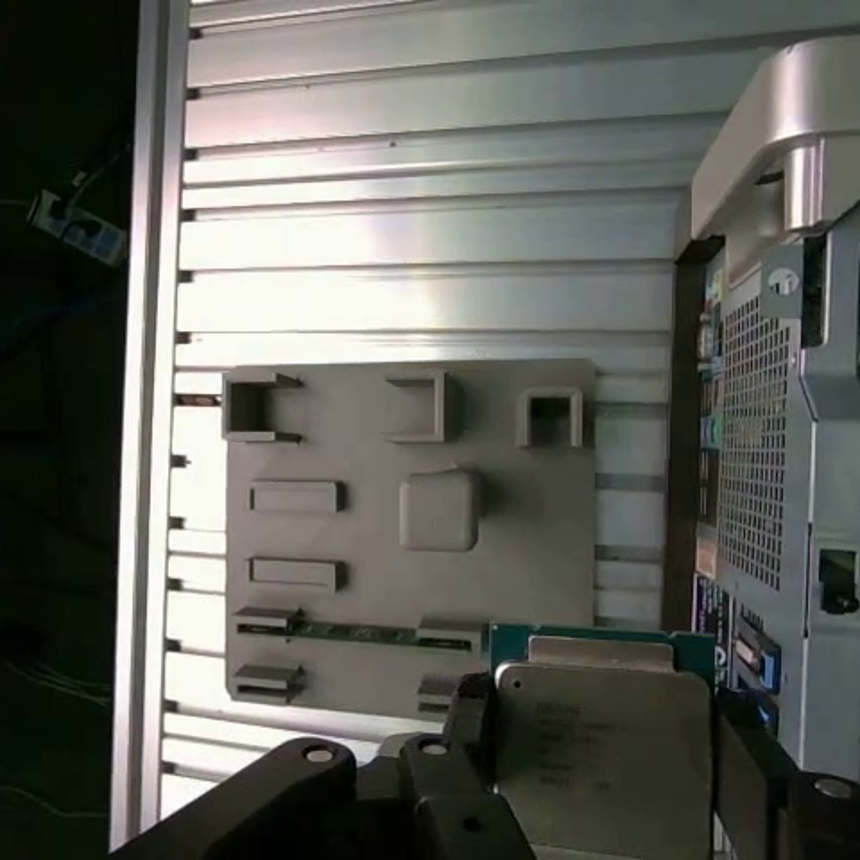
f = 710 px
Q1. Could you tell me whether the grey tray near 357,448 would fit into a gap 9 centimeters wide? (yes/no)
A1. no

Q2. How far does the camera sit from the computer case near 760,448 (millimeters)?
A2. 264

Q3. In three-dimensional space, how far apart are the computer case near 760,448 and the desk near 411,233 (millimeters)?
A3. 228

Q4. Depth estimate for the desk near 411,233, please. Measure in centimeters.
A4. 41.4

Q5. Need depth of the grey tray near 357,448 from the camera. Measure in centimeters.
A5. 41.2

